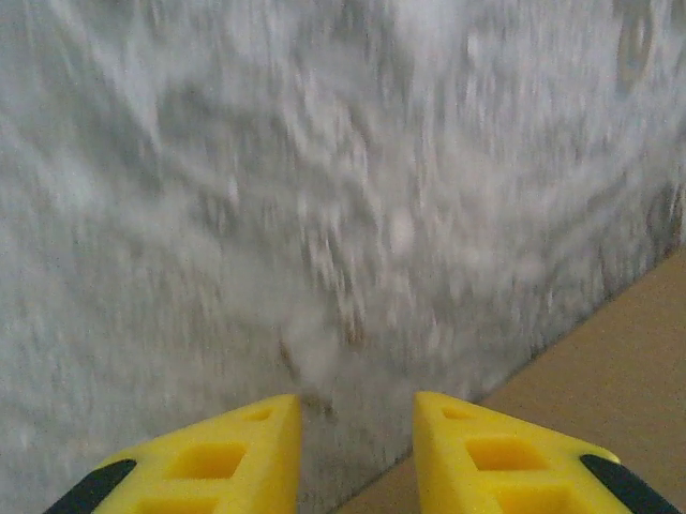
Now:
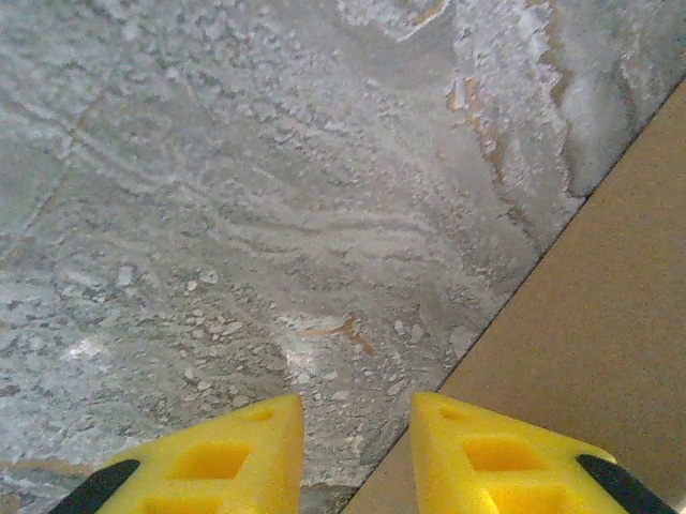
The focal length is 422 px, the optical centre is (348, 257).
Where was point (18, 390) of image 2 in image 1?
out of view
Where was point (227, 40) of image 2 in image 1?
out of view
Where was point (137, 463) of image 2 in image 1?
on the gripper
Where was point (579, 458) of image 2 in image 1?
on the gripper
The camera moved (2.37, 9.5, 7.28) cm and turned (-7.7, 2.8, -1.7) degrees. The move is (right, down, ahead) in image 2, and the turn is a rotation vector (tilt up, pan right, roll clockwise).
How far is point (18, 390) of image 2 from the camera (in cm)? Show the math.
Same point in image 1: out of view, so can't triangulate
Estimated depth ~ 7.3 cm
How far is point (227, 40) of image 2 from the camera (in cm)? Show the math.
Same point in image 1: out of view, so can't triangulate
Estimated depth ~ 6.1 cm
